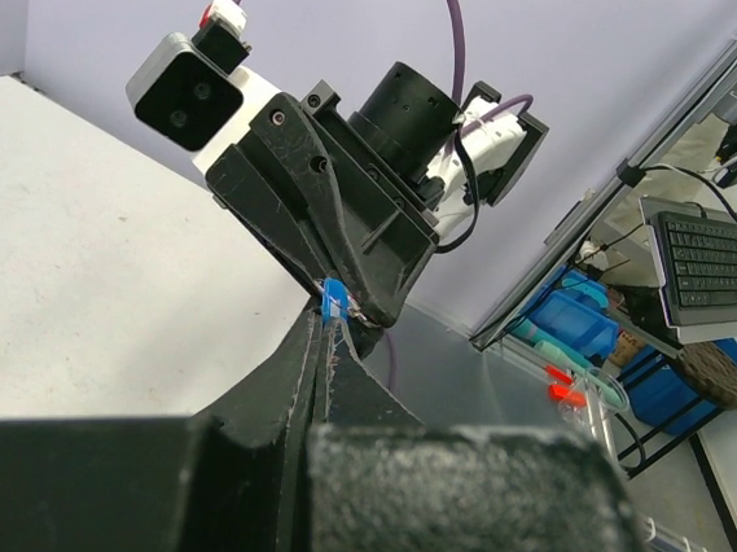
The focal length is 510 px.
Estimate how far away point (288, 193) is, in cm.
22.6
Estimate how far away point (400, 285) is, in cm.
19.8
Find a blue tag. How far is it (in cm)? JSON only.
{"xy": [336, 298], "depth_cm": 15.5}
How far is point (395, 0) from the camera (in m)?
0.745
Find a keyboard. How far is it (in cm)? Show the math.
Pixel: (710, 254)
Edge pixels: (702, 218), (710, 323)
Apparent span = √((710 - 702)² + (323 - 218)²) = 105 px
Real span ≈ 14.7 cm
Depth = focal length · real span / apparent span = 510 · 14.7 / 105 = 71.4 cm
